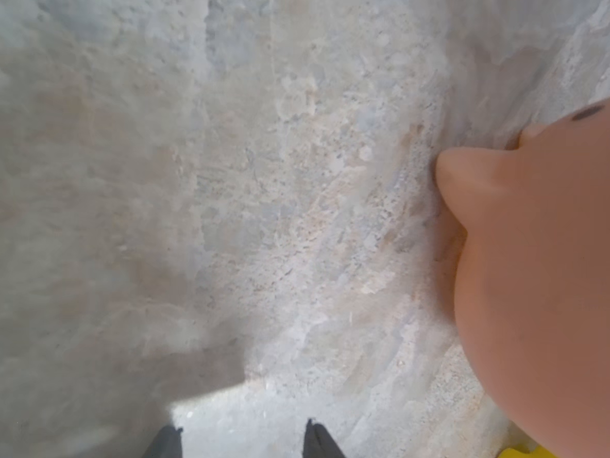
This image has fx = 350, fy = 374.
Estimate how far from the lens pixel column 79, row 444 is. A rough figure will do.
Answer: Pixel column 79, row 444 is at a depth of 7 cm.
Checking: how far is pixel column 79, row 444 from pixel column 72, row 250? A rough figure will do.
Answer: The vector from pixel column 79, row 444 to pixel column 72, row 250 has a length of 4 cm.
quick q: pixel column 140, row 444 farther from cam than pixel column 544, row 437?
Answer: no
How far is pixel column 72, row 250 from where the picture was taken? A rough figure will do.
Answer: Measured from the camera, pixel column 72, row 250 is 6 cm away.
